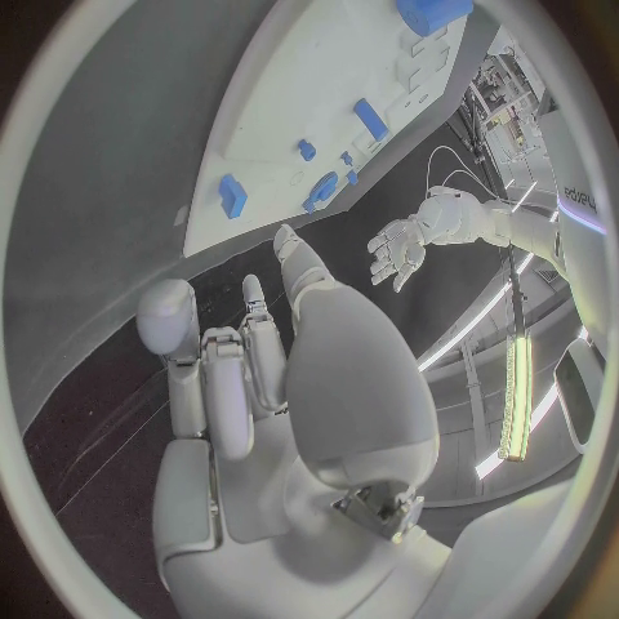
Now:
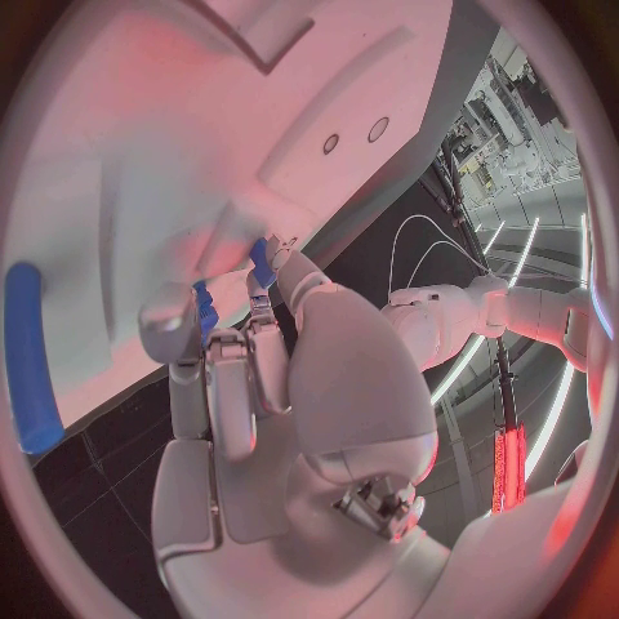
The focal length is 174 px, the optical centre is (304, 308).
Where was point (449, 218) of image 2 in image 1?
[471, 156]
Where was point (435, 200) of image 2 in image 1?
[460, 140]
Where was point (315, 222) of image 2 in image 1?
[387, 137]
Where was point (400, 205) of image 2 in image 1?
[430, 141]
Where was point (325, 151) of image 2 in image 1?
[403, 105]
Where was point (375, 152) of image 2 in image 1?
[419, 105]
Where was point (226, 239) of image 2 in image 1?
[366, 130]
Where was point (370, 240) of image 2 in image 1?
[406, 167]
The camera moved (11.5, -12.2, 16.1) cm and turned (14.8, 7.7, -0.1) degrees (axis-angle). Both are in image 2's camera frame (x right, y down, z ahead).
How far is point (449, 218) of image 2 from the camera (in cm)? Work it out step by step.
Match in image 1: (471, 156)
Lens distortion: too large to triangulate
Estimated depth ~ 48.7 cm
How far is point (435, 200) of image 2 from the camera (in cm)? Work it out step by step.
Match in image 1: (460, 140)
Lens distortion: too large to triangulate
Estimated depth ~ 48.8 cm
